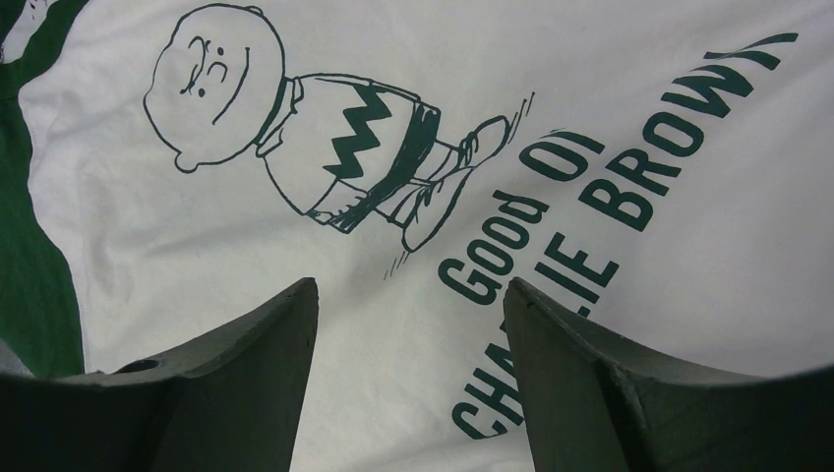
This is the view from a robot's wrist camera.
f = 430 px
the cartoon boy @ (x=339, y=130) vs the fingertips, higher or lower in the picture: Higher.
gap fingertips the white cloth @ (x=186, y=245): 6 in.
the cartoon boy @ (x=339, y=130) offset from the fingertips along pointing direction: 4 in.
